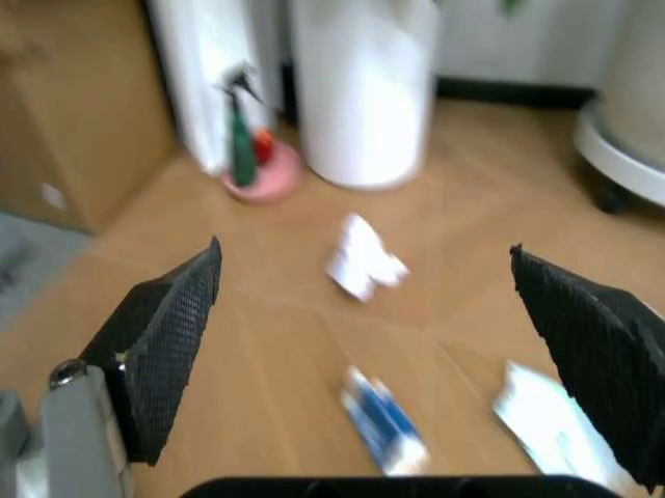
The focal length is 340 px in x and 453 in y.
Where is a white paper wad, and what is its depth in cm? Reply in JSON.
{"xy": [363, 260], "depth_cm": 67.1}
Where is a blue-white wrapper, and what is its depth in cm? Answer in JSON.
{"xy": [384, 420], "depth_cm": 49.1}
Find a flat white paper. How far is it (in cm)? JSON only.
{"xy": [550, 420], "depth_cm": 50.7}
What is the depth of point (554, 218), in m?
0.809
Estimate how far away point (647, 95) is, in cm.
69.5
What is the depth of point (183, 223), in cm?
85.0
